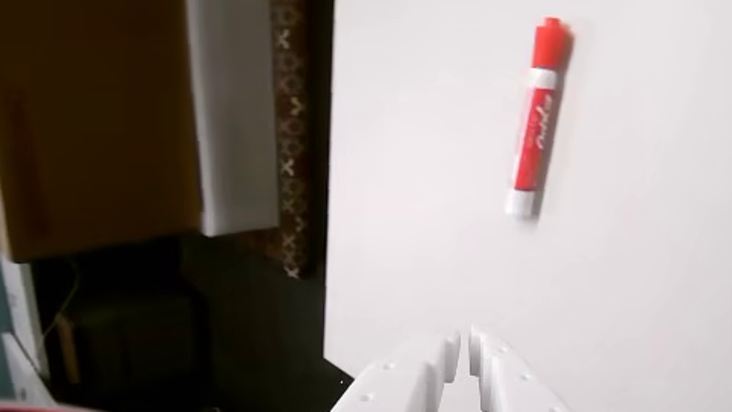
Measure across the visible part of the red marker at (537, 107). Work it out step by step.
Real span ≈ 12.0 cm
Edge pixels: (517, 215), (555, 19)
Span in the image = √((555 - 517)² + (215 - 19)²) = 200 px
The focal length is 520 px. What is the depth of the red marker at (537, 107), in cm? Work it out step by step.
Distance from the camera = focal length · real span / span in the image = 520 · 12.0 / 200 = 31.2 cm
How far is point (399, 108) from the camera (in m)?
0.427
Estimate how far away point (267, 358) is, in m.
2.724
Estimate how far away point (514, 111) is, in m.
0.355
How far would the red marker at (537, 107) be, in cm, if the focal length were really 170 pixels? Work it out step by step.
Distance from the camera = focal length · real span / span in the image = 170 · 12.0 / 200 = 10.2 cm
